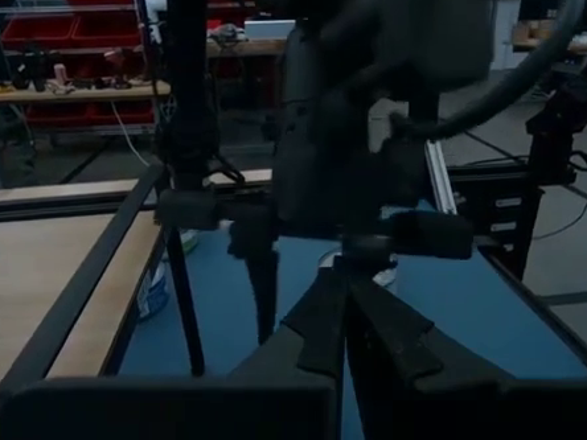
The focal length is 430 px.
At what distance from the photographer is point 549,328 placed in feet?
1.258

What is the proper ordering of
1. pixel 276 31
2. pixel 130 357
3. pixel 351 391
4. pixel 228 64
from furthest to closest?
pixel 228 64 → pixel 276 31 → pixel 130 357 → pixel 351 391

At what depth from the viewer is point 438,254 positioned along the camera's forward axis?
0.249 metres

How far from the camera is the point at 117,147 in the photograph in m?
3.872

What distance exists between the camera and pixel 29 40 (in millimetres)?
3379

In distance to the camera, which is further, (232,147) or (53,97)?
(232,147)

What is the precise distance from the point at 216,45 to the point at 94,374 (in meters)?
2.399

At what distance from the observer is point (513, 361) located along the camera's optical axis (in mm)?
350

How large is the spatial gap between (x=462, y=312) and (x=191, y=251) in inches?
12.96

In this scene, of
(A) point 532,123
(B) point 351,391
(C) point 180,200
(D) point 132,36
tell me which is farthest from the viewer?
(D) point 132,36

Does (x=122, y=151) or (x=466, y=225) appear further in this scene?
(x=122, y=151)

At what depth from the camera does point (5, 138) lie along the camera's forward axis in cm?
335.4

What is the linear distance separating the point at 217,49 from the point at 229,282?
2.108 m

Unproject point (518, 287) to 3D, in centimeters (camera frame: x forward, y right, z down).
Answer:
(44.2, 23.9, 7.1)

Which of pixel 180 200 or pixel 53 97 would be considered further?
pixel 53 97

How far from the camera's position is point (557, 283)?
1808mm

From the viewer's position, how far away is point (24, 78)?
106.37 inches

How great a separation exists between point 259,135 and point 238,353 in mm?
2998

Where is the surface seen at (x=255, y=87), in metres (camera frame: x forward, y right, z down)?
(3.262, -0.283, -1.005)

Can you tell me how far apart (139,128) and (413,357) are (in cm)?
349.9

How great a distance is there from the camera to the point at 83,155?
3.705 meters

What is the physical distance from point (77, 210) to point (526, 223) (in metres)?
0.727

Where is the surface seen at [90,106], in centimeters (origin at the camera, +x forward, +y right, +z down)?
(340.0, -158.6, -89.2)
